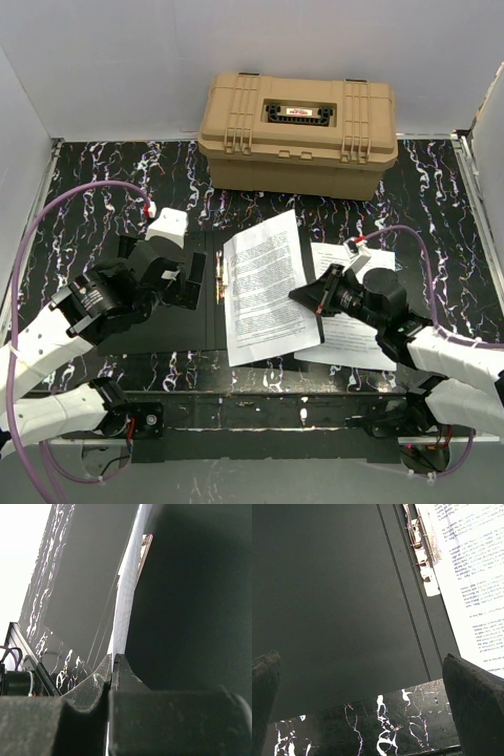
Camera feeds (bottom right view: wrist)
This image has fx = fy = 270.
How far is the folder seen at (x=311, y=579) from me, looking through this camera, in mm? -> 355 mm
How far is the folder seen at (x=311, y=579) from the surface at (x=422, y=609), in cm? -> 14.9 cm
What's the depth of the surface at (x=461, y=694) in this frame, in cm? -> 12.5 cm
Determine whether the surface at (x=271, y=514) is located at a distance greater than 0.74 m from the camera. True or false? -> false
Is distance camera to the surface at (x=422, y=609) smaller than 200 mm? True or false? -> false
